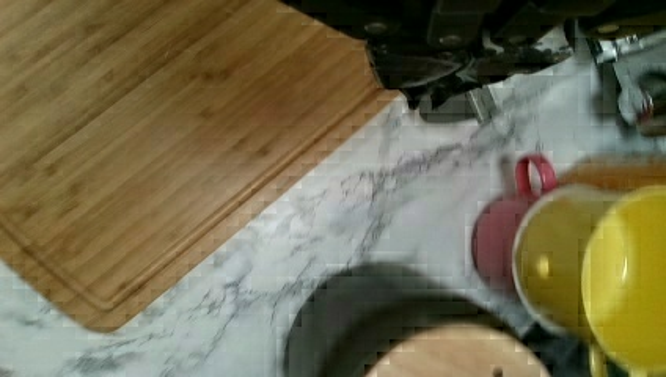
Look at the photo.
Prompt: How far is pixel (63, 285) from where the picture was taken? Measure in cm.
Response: 38 cm.

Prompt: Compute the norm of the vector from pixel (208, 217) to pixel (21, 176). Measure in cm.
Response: 14 cm.

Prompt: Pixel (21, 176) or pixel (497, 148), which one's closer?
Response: Pixel (21, 176).

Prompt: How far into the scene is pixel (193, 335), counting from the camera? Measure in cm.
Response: 40 cm.

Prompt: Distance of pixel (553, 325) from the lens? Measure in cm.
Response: 34 cm.

